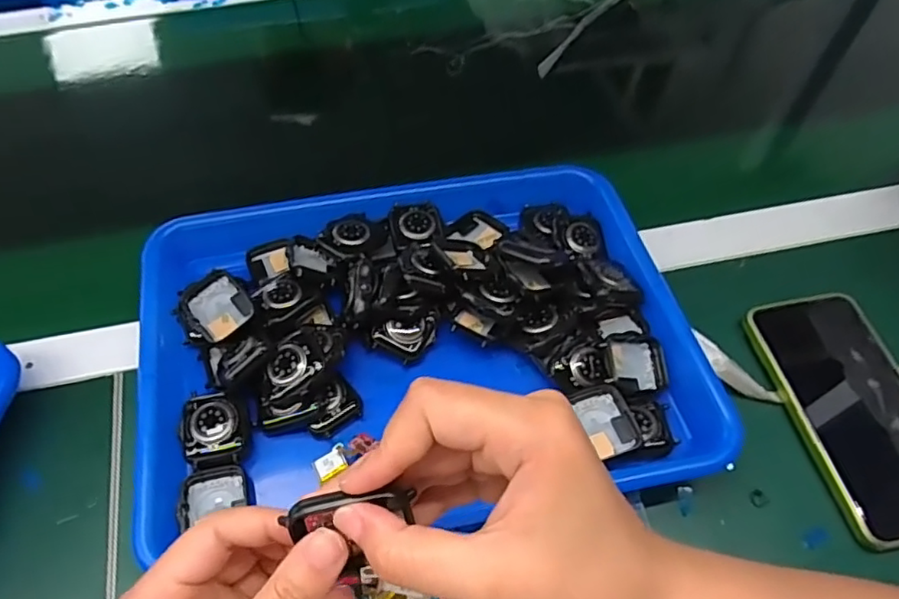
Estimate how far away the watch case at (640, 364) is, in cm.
35.7
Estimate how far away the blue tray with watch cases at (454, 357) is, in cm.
37.7
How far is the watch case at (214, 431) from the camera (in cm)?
33.7
